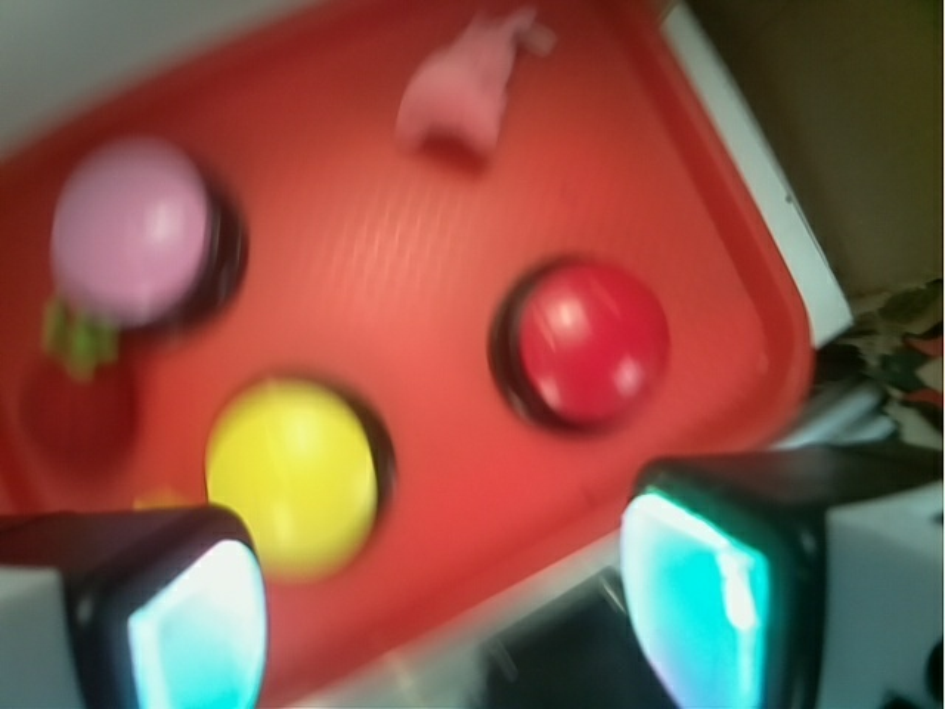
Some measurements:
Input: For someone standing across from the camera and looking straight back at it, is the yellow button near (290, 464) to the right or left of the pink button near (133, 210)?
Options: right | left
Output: left
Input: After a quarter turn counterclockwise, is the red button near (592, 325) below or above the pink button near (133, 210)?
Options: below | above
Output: above
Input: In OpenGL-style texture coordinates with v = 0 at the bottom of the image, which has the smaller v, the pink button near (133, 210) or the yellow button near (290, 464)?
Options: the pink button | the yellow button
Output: the yellow button
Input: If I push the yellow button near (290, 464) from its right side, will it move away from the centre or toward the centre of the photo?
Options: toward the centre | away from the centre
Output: away from the centre
